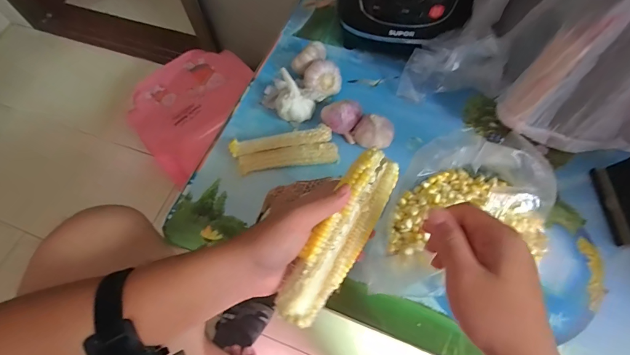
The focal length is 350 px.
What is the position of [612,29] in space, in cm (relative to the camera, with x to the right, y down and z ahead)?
(27.8, -13.8, 32.5)

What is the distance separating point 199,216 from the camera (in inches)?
17.76

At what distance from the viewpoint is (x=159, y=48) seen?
4.798ft

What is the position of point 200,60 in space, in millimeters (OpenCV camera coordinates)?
(-306, -313, 929)

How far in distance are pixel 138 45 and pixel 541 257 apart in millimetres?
1577

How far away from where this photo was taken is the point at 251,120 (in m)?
0.516

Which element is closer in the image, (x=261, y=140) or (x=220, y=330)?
(x=261, y=140)

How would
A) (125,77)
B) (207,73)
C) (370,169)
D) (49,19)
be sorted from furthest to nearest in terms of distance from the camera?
(49,19), (125,77), (207,73), (370,169)

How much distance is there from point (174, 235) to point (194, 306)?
0.587ft

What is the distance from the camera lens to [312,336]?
83.5cm

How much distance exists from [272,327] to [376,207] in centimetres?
63.8

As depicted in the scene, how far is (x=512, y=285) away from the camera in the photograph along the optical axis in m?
0.234

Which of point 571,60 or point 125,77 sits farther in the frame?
point 125,77

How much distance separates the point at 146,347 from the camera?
0.941ft

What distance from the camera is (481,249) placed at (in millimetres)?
263

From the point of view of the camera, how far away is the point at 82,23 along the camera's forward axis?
139.7 centimetres

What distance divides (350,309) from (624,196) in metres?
0.353

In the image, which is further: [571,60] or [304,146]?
[304,146]

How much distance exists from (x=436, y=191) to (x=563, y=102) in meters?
0.177

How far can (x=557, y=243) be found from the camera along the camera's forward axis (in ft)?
1.347

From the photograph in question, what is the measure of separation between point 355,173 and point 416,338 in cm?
19.6

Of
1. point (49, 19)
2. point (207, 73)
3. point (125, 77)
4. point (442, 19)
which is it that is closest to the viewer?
point (442, 19)

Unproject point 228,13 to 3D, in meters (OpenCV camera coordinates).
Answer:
(-0.245, -0.463, 0.985)
